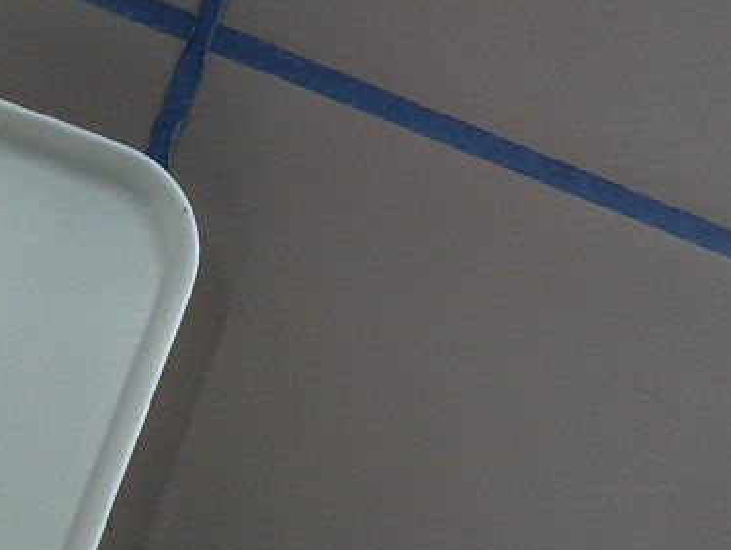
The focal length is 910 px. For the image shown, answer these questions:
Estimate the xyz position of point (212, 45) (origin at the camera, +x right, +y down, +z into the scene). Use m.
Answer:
(-0.051, -0.076, 0.315)

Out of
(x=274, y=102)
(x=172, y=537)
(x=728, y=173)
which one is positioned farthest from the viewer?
(x=728, y=173)

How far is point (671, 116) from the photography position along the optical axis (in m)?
0.34

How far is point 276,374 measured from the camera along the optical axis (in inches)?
11.98

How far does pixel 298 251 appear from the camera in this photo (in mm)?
310

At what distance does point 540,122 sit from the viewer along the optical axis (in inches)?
13.01

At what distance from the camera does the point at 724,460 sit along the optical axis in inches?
12.86

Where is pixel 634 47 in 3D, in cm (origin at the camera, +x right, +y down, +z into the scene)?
(9.9, -8.4, 34.0)

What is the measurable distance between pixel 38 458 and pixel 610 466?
0.19 meters

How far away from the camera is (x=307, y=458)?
0.30 meters

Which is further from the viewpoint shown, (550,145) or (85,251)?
(550,145)

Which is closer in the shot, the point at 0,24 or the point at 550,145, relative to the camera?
the point at 0,24

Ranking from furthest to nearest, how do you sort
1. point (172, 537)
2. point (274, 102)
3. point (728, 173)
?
point (728, 173), point (274, 102), point (172, 537)

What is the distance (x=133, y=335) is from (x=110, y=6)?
109mm

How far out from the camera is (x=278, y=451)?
0.30m

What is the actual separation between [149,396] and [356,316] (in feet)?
0.24

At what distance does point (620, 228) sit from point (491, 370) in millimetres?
72

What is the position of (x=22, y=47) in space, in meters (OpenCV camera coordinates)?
(-0.110, -0.073, 0.304)

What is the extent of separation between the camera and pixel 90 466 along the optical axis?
0.29 m

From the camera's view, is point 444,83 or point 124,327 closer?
point 124,327

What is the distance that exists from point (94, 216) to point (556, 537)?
0.19 metres

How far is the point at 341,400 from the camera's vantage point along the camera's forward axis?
0.31 meters
